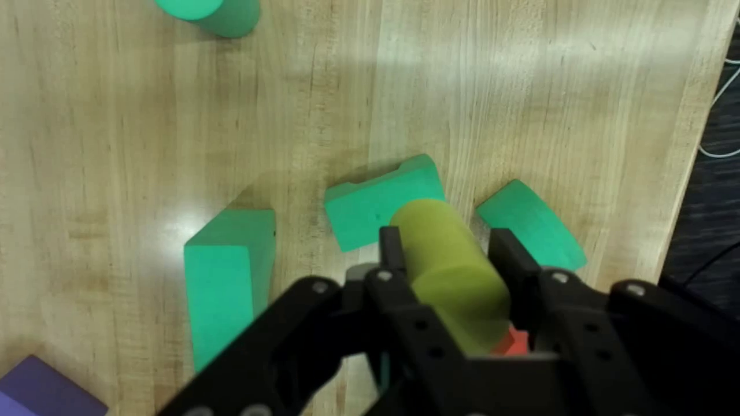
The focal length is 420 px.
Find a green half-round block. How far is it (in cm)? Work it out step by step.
Location: (515, 210)
Edge pixels: (495, 193), (575, 269)
Size in pixels = √((575 − 495)² + (269 − 193)²) = 110 px
True size ≈ 7.3 cm
Distance from the camera = focal length × true size ÷ size in pixels = 420 × 7.3 ÷ 110 = 27.9 cm
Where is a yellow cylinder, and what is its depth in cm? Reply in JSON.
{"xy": [455, 281], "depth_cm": 13.7}
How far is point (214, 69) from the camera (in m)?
0.282
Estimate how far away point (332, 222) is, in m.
0.272
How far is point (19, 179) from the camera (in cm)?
30.0
